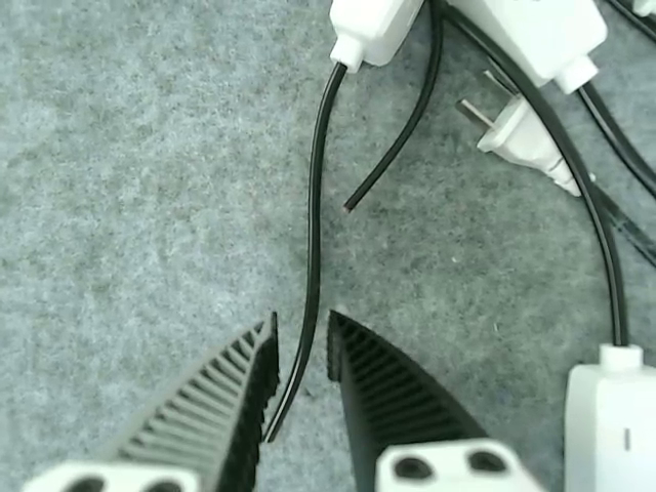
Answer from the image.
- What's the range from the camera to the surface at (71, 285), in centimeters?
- 15.2 centimeters
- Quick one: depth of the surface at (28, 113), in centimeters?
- 15.3 centimeters
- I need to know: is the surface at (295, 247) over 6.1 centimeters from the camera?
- yep
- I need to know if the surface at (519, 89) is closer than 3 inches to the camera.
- nope
